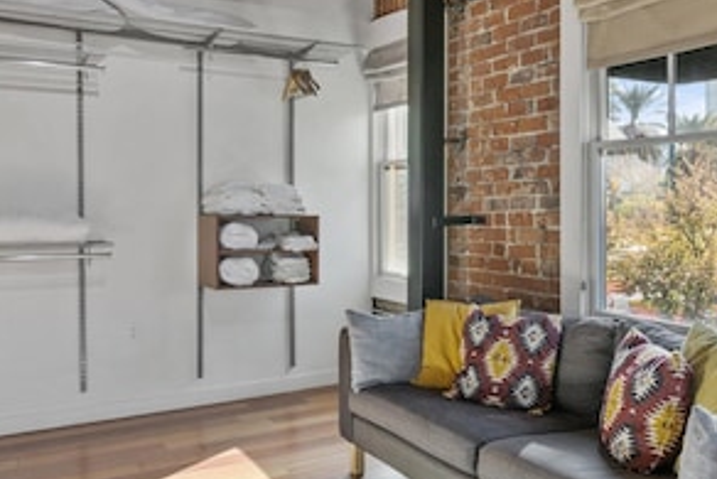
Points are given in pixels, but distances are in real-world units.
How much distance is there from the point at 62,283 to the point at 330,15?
97.6 inches

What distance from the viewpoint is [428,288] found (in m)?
4.07

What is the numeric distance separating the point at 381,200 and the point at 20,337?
246 cm

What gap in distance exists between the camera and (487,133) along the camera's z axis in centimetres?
405

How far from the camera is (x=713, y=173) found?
115 inches

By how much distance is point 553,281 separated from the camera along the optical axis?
3620 millimetres

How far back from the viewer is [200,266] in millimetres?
4927

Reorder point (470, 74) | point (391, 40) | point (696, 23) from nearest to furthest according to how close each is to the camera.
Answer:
point (696, 23) → point (470, 74) → point (391, 40)

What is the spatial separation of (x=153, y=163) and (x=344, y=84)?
1448 mm

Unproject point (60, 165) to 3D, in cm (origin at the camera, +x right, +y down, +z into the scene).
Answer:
(-169, -42, 453)

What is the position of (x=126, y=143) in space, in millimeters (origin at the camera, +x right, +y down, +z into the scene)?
(-1369, -576, 4705)

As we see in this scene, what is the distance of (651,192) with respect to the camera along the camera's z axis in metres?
3.19

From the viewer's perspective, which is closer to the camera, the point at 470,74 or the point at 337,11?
the point at 470,74

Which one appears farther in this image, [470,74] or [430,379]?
[470,74]

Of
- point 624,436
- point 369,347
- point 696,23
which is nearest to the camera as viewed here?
point 624,436

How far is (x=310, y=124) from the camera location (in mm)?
5280

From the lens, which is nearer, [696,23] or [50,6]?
[696,23]

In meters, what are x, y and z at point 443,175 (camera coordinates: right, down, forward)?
(0.48, -0.35, 4.18)

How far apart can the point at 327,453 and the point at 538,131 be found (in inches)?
76.5

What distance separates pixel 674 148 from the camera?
3098 mm

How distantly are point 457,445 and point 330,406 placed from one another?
2228 mm

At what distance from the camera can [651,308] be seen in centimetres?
323

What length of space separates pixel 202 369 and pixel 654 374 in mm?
3260
